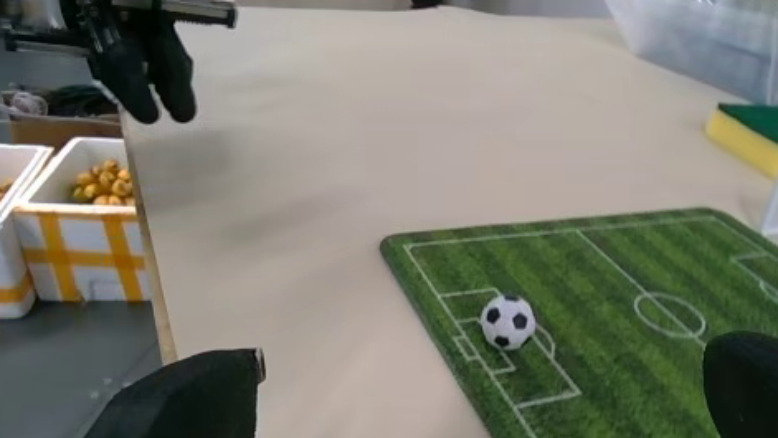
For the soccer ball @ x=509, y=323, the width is 2.2 cm.
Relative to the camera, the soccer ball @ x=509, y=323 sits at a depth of 26.7 cm.
